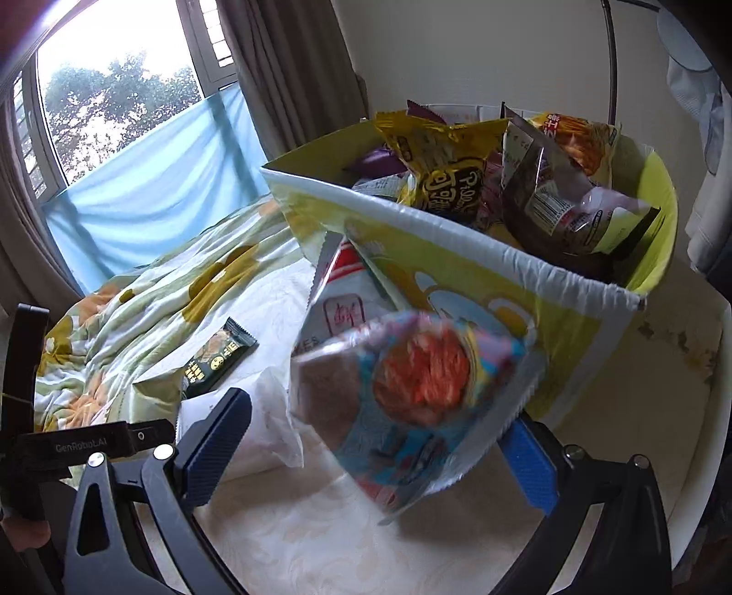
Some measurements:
The distance between the lens and the box at pixel [458, 234] is 0.086 m.
The blurred colourful snack bag at pixel [412, 403] sits 0.094 m from the camera.
The spot at [232, 186] appears at a camera distance of 1.254 m.
Relative to the camera, the spot at [308, 119] sits at a depth of 1.140 m.
Comparing how far the spot at [277, 333] and the spot at [523, 208] are from the camera, the nearer is the spot at [523, 208].
Looking through the camera, the spot at [342, 449] is about 0.106 m away.
